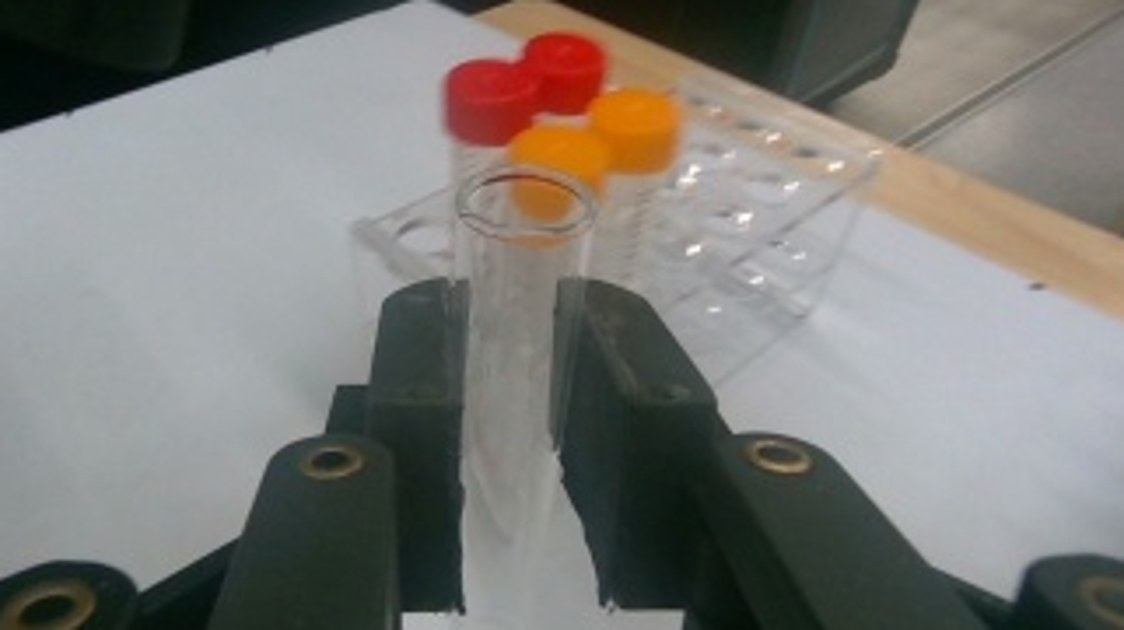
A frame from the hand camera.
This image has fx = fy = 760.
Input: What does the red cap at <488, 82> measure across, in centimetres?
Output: The red cap at <488, 82>: about 1.9 centimetres.
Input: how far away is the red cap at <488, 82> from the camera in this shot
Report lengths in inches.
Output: That's 6.4 inches.
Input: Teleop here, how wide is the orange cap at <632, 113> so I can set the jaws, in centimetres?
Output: About 1.8 centimetres.
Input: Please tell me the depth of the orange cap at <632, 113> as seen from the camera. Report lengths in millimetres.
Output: Roughly 166 millimetres.
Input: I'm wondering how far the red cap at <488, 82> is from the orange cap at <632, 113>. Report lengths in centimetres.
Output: Straight line: 3.2 centimetres.
